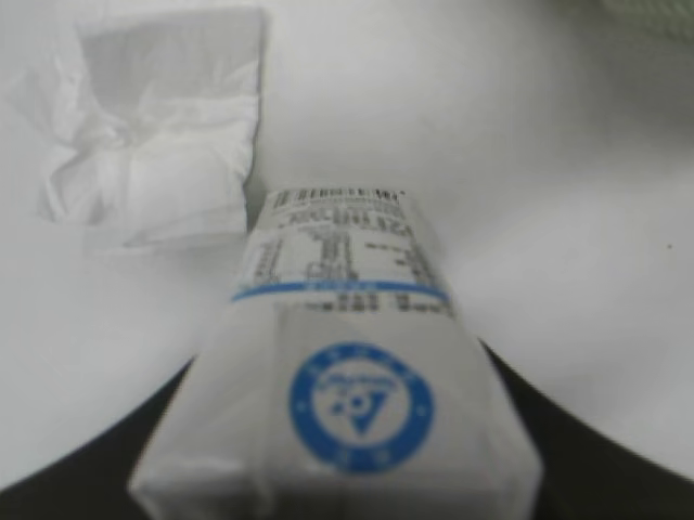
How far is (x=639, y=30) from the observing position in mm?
132

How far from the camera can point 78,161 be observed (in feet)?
0.412

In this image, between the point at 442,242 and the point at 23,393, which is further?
the point at 23,393

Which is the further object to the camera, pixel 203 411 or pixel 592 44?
pixel 592 44

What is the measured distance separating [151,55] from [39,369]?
110 mm

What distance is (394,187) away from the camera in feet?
0.481

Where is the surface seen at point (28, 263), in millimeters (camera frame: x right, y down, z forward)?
(-94, 7, 158)

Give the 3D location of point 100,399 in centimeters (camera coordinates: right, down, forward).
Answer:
(-7.9, 5.1, 17.1)

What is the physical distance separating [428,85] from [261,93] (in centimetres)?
4.4

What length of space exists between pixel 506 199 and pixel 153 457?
0.111 meters

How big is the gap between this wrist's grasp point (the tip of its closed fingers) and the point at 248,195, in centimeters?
5.4

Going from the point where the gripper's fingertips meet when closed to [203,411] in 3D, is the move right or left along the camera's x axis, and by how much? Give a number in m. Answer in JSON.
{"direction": "left", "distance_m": 0.018}

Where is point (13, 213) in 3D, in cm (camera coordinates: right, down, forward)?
(-9.6, -0.7, 15.3)

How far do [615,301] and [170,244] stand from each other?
0.123 metres

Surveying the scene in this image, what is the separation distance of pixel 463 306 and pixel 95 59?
11.3cm

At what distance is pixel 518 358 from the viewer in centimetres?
16.1

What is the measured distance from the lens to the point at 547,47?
0.134m

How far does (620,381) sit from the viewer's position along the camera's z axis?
0.162 metres

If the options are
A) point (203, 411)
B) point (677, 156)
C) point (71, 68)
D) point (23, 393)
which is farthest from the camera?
point (23, 393)

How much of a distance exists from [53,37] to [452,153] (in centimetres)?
10.8

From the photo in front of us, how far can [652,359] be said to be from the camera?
15.9 centimetres

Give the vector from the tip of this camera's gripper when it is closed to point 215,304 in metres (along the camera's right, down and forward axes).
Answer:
(-0.039, -0.006, 0.038)

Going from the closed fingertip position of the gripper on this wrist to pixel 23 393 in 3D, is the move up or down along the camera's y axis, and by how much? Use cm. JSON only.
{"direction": "down", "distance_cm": 2.4}

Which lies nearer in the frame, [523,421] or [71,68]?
[523,421]

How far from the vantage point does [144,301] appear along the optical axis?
0.525ft

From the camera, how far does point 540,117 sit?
0.139 metres

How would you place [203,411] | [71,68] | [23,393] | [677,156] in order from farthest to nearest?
1. [23,393]
2. [677,156]
3. [71,68]
4. [203,411]
